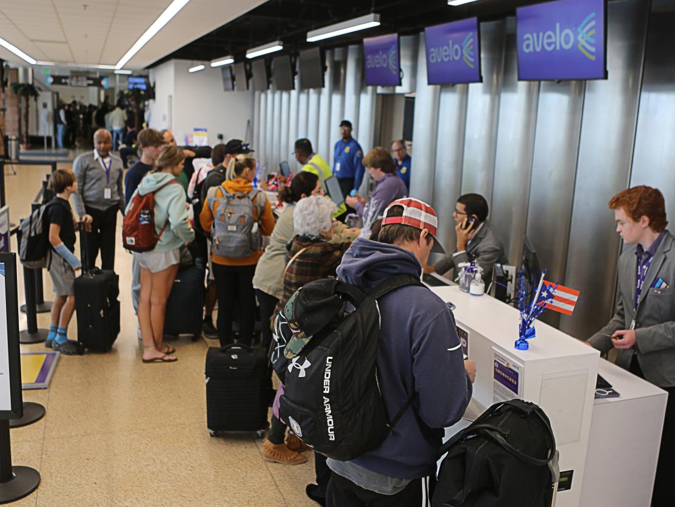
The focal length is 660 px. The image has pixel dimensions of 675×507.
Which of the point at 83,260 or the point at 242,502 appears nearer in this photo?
the point at 242,502

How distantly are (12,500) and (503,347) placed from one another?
8.95 ft

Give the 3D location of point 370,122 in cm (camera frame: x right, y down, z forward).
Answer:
(57, -224, 1125)

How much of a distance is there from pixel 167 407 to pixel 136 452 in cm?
65

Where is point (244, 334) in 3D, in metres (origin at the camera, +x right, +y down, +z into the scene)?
(-0.77, 0.67, 5.49)

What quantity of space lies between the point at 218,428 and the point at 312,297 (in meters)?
2.46

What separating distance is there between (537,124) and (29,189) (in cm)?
1373

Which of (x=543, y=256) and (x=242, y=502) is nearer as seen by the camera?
(x=242, y=502)

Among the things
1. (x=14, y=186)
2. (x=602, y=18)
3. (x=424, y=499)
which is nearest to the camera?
(x=424, y=499)

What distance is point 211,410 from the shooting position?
424 cm

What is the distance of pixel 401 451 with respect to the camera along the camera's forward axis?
7.23 feet

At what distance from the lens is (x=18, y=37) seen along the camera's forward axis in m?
13.1

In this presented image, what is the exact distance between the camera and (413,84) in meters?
9.56

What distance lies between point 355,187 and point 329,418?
889 centimetres

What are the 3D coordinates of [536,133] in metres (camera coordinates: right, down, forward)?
(2.07, -1.24, 6.82)

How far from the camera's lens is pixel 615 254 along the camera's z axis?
18.9 feet

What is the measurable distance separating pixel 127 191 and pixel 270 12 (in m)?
6.08

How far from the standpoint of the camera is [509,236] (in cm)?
726

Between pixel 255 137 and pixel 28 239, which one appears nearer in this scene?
pixel 28 239

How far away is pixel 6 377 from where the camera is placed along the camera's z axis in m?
3.35

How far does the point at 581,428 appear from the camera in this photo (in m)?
2.73

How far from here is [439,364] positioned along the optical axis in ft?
6.91

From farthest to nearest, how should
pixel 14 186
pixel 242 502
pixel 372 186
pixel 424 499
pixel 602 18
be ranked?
pixel 14 186, pixel 372 186, pixel 602 18, pixel 242 502, pixel 424 499
